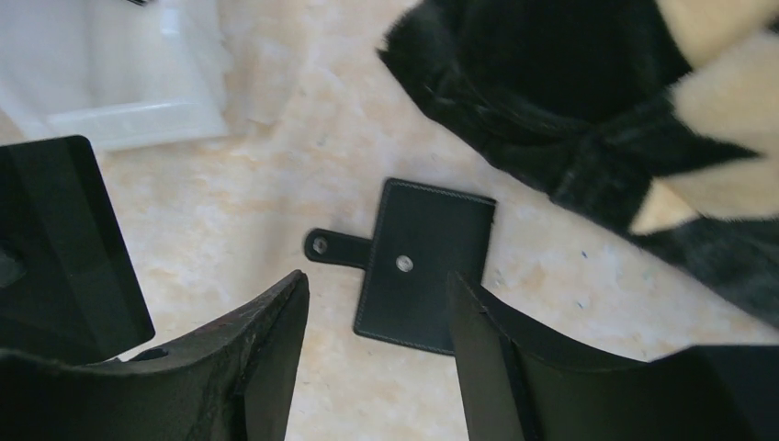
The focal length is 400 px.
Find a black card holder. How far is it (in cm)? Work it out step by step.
Location: (422, 265)
Edge pixels: (305, 244), (480, 278)
Size in pixels = √((480 - 305)² + (278 - 244)²) = 178 px
True size ≈ 11.2 cm
Depth = focal length · true size / size in pixels = 400 · 11.2 / 178 = 25.2 cm
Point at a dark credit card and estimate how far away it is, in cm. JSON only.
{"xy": [64, 248], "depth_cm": 12.6}
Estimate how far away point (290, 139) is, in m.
0.28
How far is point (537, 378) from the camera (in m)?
0.07
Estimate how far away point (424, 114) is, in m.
0.27
